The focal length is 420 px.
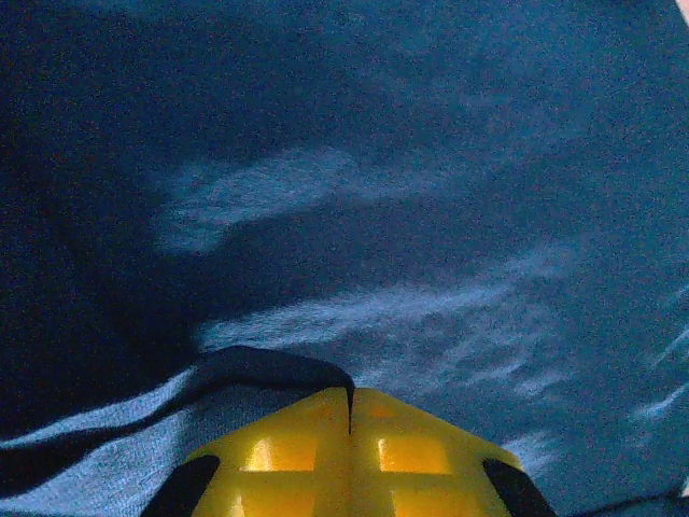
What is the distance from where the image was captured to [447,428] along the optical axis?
0.236 ft

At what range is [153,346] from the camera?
0.359 feet

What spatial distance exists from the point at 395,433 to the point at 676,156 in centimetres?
19.4

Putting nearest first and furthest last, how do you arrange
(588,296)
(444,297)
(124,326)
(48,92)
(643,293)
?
(48,92) → (124,326) → (444,297) → (588,296) → (643,293)

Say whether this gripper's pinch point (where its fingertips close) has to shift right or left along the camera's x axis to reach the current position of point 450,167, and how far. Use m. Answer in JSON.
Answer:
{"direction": "right", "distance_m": 0.032}

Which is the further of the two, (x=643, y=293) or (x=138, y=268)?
(x=643, y=293)

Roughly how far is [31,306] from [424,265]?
0.356 ft

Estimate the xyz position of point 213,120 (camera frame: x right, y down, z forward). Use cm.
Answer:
(-3.1, -3.2, 9.7)

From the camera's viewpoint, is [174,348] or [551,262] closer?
[174,348]

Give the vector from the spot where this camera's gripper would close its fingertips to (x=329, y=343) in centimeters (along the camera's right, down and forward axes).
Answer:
(-0.6, -0.7, 4.2)

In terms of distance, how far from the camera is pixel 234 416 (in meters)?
0.124

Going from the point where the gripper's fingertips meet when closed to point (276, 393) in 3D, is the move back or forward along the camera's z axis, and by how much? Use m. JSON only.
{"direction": "forward", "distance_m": 0.037}

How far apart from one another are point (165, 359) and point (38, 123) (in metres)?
0.063

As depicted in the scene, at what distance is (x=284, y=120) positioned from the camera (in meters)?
0.104

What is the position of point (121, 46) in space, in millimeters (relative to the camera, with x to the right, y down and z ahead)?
(-46, -43, 85)

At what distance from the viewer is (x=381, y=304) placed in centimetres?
13.9

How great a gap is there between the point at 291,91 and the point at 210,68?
0.019 m

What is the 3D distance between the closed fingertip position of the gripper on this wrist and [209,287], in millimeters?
49

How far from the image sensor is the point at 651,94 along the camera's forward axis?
6.37 inches

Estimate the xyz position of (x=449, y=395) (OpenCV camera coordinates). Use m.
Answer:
(0.043, 0.057, 0.172)

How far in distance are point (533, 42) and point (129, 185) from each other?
124mm

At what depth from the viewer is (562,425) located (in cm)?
22.5

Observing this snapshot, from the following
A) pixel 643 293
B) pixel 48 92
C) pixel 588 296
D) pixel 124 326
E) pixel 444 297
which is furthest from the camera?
pixel 643 293

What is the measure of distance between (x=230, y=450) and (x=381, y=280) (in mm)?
80

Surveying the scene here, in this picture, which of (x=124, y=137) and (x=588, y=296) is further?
(x=588, y=296)

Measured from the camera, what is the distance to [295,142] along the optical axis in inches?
4.23

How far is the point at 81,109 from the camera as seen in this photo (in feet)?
0.281
